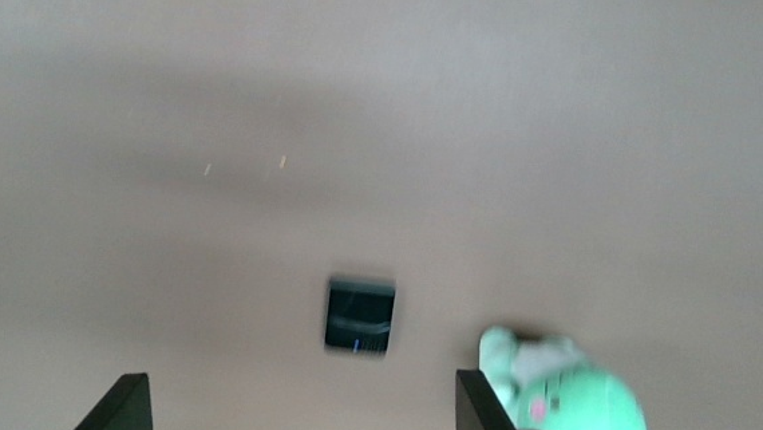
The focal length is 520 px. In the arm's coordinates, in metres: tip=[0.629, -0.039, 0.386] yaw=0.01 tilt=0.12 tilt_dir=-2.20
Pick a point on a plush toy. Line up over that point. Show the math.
Plush toy: pixel (553, 391)
Going straight down, the gripper lands at: (349, 172)
Gap right in the image ≈ 0.176 m
Gap up in the image ≈ -0.163 m
Image right, in the arm's axes = (cos(yaw), sin(yaw)) = (cos(0.01), sin(0.01)) = (1.000, 0.010)
Image up, in the arm's axes = (-sin(yaw), cos(yaw)) = (-0.010, 1.000)
Move = gap right * image right + gap up * image up = 0.176 * (1.000, 0.010) + (-0.163) * (-0.010, 1.000) = (0.178, -0.161) m
New position = tip + move = (0.629, -0.039) + (0.178, -0.161) = (0.807, -0.200) m
Distance to move = sqrt(0.178^2 + (-0.161)^2) = 0.240 m
Lined up already (within 0.02 m)? 0.240 >= 0.02, so no
